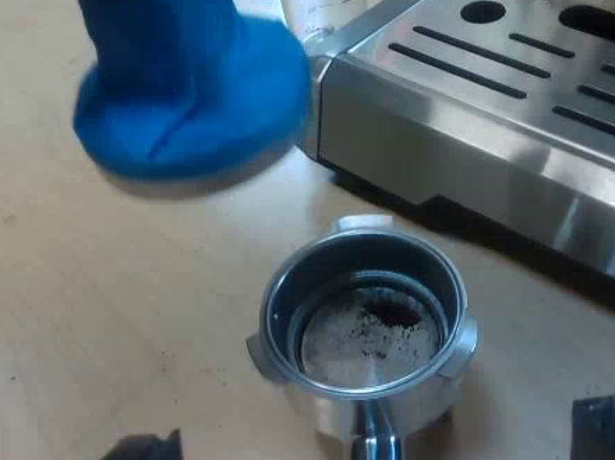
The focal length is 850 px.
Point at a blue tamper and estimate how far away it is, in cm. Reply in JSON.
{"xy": [190, 91], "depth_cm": 16.5}
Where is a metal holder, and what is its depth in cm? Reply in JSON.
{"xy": [364, 328], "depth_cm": 26.1}
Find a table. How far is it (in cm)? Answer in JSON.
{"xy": [29, 328], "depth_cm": 34.2}
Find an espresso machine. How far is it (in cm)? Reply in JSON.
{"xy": [573, 119], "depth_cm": 30.7}
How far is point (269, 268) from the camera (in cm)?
35.0
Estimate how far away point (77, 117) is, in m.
0.176
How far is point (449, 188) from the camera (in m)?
0.323
